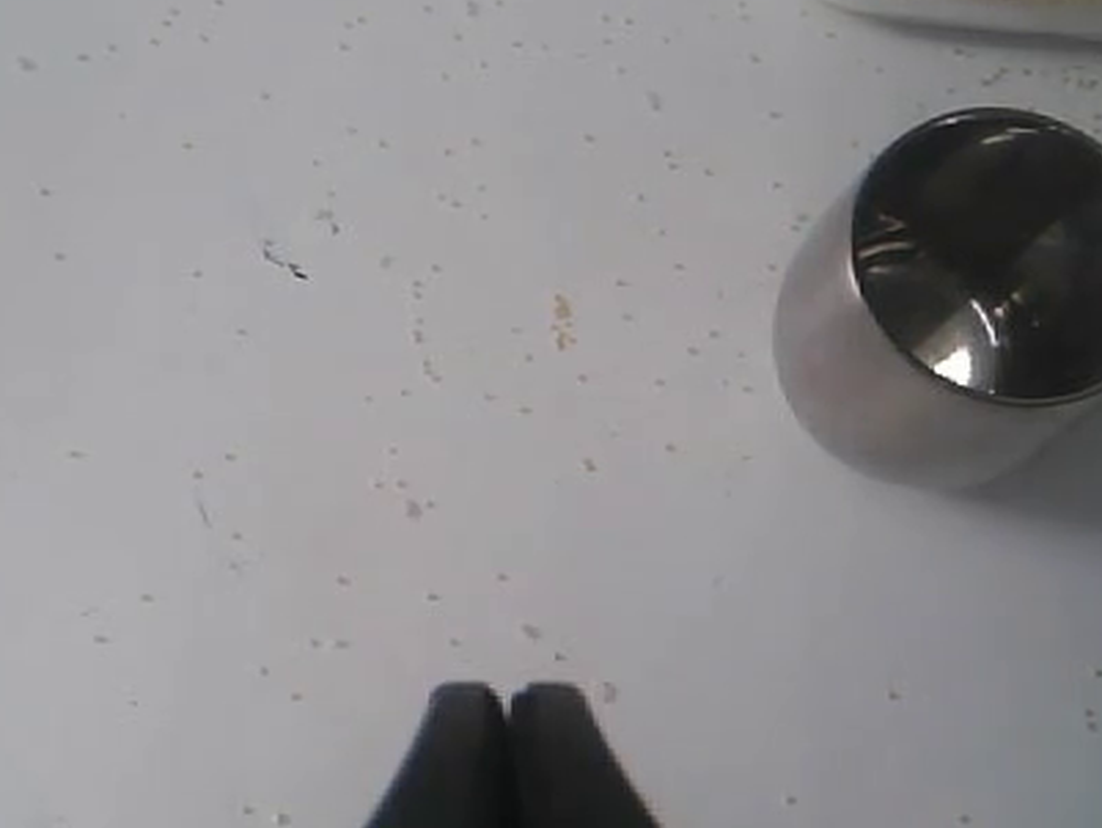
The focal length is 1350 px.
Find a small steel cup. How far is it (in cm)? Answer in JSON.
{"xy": [979, 290], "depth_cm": 33.6}
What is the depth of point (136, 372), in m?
0.340
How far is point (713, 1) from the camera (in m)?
0.378
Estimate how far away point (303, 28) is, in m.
0.372
